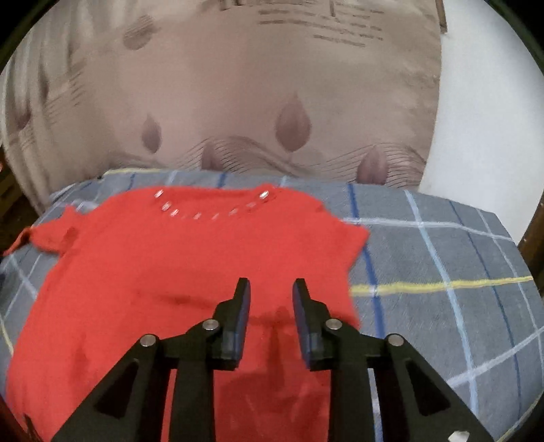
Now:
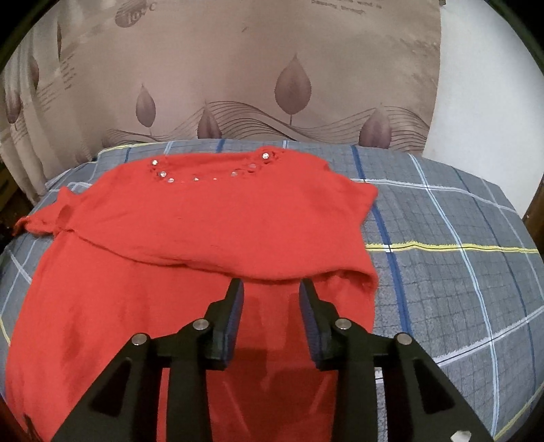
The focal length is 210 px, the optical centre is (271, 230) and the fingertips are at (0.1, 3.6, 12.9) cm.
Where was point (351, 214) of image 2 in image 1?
[341, 257]
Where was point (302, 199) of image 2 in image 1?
[296, 242]
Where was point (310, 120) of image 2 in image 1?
[309, 157]
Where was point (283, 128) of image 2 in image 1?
[283, 164]
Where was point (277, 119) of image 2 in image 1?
[277, 156]
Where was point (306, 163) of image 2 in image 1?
[303, 202]
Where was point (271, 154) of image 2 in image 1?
[270, 193]
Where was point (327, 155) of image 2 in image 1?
[323, 194]
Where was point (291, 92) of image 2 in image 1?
[290, 130]
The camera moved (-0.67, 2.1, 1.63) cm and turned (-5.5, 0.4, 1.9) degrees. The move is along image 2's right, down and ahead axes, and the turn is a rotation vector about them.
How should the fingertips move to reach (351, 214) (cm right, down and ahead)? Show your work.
In image 1: (341, 257)
Lens distortion: too large to triangulate
Depth ≈ 16.9 cm
Right of the camera ≈ 6.8 cm
Down from the camera ≈ -1.3 cm
From the fingertips = (right, down, depth) - fingertips = (6.8, -1.3, 16.9) - (0.1, 3.6, 12.9) = (6.7, -4.9, 4.0) cm
Between the fingers? no
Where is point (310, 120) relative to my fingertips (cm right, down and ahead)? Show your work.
In image 1: (309, 157)
Lens distortion: too large to triangulate
Depth ≈ 28.4 cm
Right of the camera ≈ 6.0 cm
Down from the camera ≈ -16.8 cm
From the fingertips = (right, down, depth) - fingertips = (6.0, -16.8, 28.4) - (0.1, 3.6, 12.9) = (5.9, -20.4, 15.5) cm
Between the fingers? no
